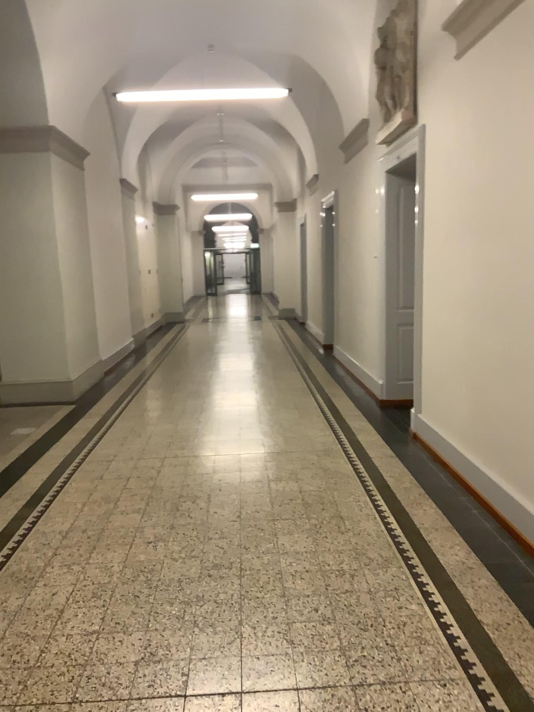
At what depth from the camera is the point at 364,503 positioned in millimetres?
3678

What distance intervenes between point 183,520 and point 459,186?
2.74 meters

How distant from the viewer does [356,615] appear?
2.54m

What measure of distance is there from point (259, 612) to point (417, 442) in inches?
101

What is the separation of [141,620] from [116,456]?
7.27 feet

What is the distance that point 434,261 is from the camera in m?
4.36

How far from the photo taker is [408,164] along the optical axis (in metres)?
4.75

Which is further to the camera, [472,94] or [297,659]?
[472,94]

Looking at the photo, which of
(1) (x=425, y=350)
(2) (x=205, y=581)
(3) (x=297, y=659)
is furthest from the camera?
(1) (x=425, y=350)

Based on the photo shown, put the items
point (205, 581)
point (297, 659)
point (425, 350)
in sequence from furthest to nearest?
1. point (425, 350)
2. point (205, 581)
3. point (297, 659)

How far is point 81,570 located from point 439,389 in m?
2.81

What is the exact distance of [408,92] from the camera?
4711 millimetres

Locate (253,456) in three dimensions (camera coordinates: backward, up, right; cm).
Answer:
(-459, -83, -10)

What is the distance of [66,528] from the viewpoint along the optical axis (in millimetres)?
3439

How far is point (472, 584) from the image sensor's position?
109 inches

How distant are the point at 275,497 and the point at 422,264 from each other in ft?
6.69

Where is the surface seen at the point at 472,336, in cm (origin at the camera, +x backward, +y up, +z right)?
(-378, 7, 132)

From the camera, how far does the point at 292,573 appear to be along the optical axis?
2885 mm

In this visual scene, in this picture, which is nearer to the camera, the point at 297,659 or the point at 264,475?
the point at 297,659

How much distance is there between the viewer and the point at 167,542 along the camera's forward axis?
10.6 feet

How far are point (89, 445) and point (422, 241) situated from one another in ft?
10.2

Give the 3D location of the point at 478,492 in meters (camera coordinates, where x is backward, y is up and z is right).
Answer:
(-3.71, -0.90, 1.33)
